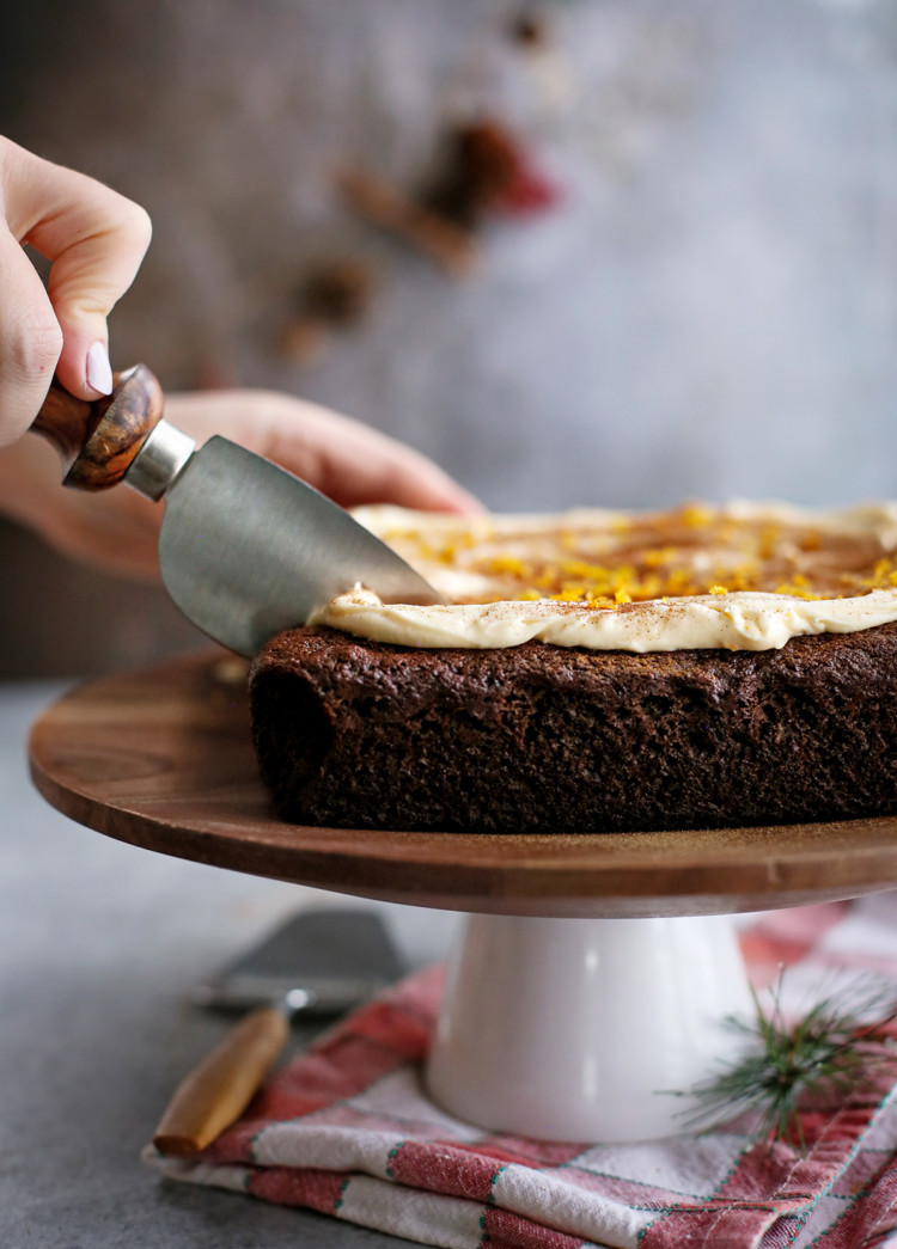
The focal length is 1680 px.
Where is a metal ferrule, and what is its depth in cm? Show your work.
Position in the image: (159, 460)
Edges: (139, 491), (179, 432)
Span in pixels = √((179 - 139)² + (491 - 432)²) = 71 px
Real span ≈ 1.9 cm
Distance = focal length × real span / span in pixels = 1680 × 1.9 / 71 = 45.0 cm
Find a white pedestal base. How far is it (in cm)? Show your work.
Position in the image: (585, 1024)
Edges: (429, 1057), (748, 987)
Span in pixels = √((748 - 429)² + (1057 - 987)²) = 327 px
Real span ≈ 9.4 cm
Distance = focal length × real span / span in pixels = 1680 × 9.4 / 327 = 48.3 cm
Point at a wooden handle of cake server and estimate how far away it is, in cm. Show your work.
Position in the image: (221, 1084)
Edges: (164, 1153), (282, 1011)
Span in pixels = √((282 - 164)² + (1153 - 1011)²) = 185 px
Real span ≈ 5.3 cm
Distance = focal length × real span / span in pixels = 1680 × 5.3 / 185 = 48.1 cm
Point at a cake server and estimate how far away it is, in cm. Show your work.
Position in the image: (223, 519)
Edges: (47, 398), (440, 601)
Span in pixels = √((440 - 47)² + (601 - 398)²) = 442 px
Real span ≈ 12.1 cm
Distance = focal length × real span / span in pixels = 1680 × 12.1 / 442 = 46.0 cm
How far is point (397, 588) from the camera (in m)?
0.47
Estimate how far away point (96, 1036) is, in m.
0.55
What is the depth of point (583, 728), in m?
0.43
